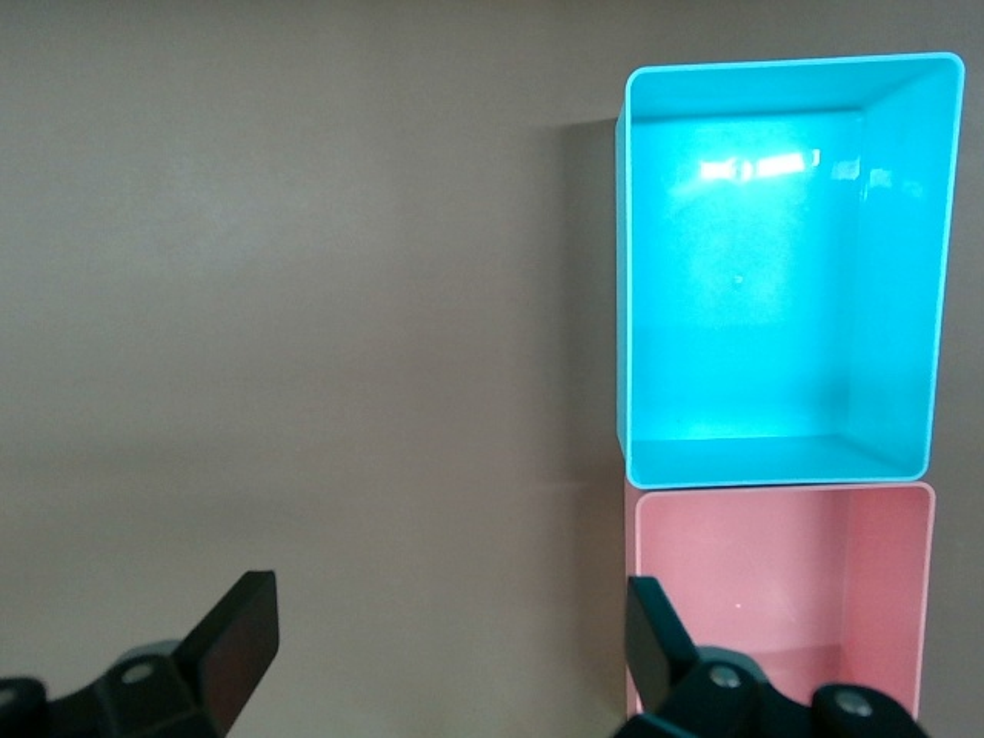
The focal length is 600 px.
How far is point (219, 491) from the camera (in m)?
0.593
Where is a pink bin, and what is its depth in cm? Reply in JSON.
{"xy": [804, 580], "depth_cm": 59.3}
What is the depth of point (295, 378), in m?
0.573
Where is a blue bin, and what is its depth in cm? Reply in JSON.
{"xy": [787, 185], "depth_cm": 53.3}
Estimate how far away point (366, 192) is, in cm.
54.3
